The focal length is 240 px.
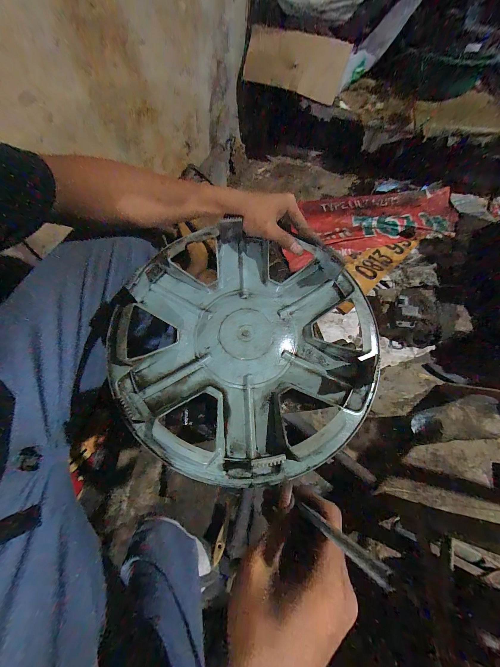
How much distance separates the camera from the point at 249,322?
1.101ft

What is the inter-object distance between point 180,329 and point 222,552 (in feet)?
1.765

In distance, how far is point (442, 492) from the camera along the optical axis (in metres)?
0.607

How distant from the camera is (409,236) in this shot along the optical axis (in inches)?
42.11

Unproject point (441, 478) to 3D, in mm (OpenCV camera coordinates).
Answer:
(509, 385, 626)

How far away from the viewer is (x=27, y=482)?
1.007 ft

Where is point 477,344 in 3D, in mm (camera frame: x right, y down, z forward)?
(696, 32, 722)

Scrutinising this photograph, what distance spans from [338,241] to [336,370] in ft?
3.100

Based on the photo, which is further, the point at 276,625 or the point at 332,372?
the point at 332,372

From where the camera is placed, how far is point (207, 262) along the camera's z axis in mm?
357

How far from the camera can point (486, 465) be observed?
64.8 centimetres

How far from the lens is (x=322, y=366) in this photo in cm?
32.3

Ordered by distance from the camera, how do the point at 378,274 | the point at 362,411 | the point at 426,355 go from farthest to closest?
the point at 378,274, the point at 426,355, the point at 362,411

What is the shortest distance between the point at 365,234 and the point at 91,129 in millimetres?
993

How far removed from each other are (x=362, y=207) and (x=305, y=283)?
1.062 meters

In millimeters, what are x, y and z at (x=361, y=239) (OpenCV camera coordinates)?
(496, -417, 1046)

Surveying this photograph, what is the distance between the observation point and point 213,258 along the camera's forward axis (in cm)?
35.8

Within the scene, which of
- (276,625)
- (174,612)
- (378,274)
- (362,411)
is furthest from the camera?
(378,274)

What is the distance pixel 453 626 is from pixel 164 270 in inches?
31.24

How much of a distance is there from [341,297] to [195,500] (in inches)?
24.56

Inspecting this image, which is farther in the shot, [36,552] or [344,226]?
[344,226]

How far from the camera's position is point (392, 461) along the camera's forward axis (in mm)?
673

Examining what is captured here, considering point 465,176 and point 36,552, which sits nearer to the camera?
point 36,552
